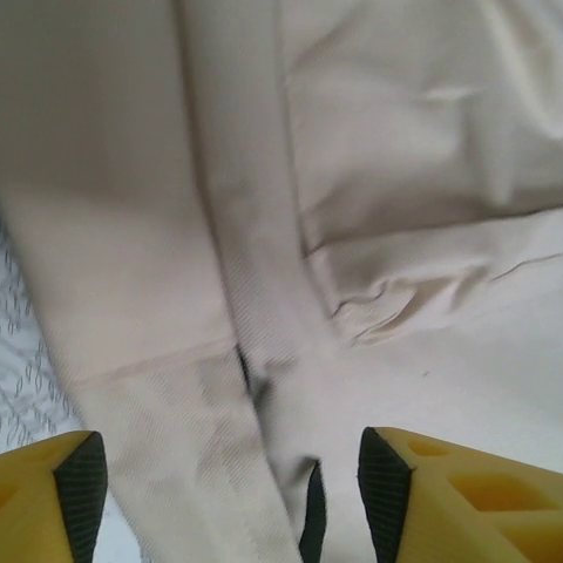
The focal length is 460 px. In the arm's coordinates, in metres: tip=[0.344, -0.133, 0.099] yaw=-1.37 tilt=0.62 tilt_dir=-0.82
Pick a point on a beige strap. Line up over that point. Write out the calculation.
Beige strap: pixel (198, 469)
Where the gripper would land: (140, 373)
Error right in the picture ~ 0.016 m
Error up in the picture ~ -0.035 m
Picture right, in the arm's axes = (cos(yaw), sin(yaw)) = (cos(-1.37), sin(-1.37)) = (0.199, -0.980)
Picture up, in the arm's axes = (-sin(yaw), cos(yaw)) = (0.980, 0.199)
Move = error right * picture right + error up * picture up = 0.016 * (0.199, -0.980) + (-0.035) * (0.980, 0.199) = (-0.031, -0.023) m
New position = tip + move = (0.344, -0.133) + (-0.031, -0.023) = (0.313, -0.156) m
Length of the move = sqrt((-0.031)**2 + (-0.023)**2) = 0.039 m
Already lined up (within 0.02 m)? 0.039 >= 0.02, so no
